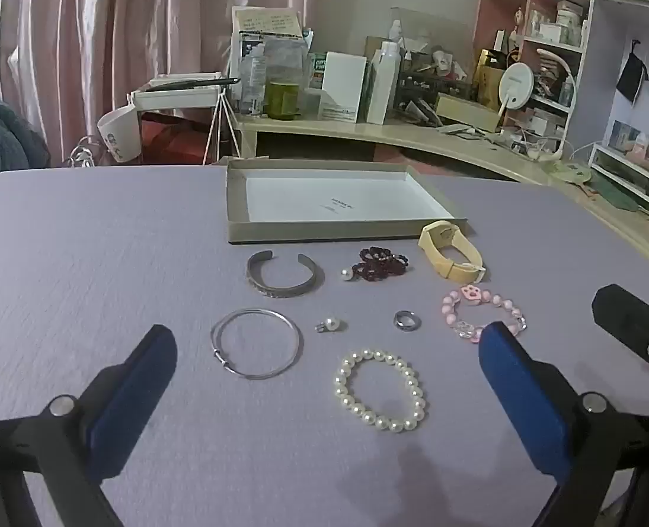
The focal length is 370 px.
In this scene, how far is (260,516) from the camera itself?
0.169 meters

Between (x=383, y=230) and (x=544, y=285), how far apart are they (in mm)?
213

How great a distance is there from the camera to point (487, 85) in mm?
1124

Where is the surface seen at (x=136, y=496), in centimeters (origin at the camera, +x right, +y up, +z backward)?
(-11.0, -14.1, -16.1)

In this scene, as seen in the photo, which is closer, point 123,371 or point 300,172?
point 123,371

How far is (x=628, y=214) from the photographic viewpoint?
70.0 cm

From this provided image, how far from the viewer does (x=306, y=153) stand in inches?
36.92

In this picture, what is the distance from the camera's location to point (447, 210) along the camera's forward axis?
0.489 metres

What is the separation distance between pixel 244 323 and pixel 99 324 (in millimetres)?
127

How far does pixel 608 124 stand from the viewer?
0.884 meters

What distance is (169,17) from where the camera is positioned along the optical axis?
0.850 meters

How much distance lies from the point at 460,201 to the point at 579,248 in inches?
8.58

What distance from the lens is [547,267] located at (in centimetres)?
42.1

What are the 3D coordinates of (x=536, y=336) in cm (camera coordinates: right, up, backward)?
(20.9, -7.7, -31.2)

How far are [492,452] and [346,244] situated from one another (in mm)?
269

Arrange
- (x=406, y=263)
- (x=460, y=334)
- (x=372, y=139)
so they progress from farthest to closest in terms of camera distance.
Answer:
1. (x=372, y=139)
2. (x=406, y=263)
3. (x=460, y=334)

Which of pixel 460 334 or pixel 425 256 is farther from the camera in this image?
pixel 425 256

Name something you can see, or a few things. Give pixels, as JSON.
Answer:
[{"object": "white pearl bracelet", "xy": [382, 390]}]
